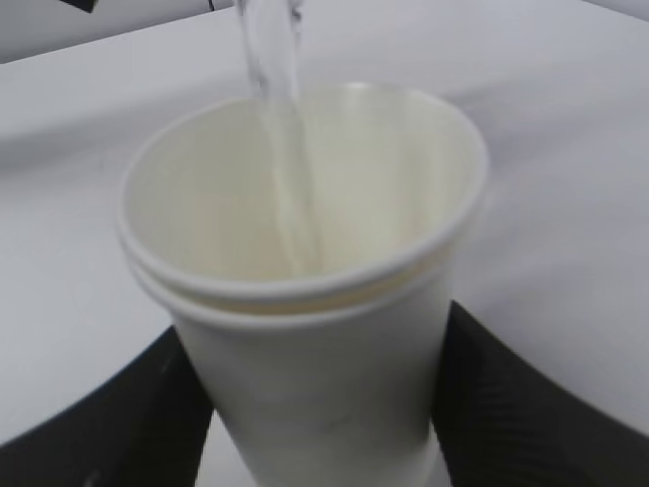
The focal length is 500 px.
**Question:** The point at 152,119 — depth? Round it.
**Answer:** approximately 41 cm

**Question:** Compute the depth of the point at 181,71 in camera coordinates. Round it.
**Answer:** approximately 49 cm

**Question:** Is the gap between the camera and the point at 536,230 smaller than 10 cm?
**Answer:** no

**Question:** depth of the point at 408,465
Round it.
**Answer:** approximately 13 cm

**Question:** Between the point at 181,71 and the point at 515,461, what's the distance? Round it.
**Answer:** approximately 49 cm

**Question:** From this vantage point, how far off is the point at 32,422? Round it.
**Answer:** approximately 19 cm

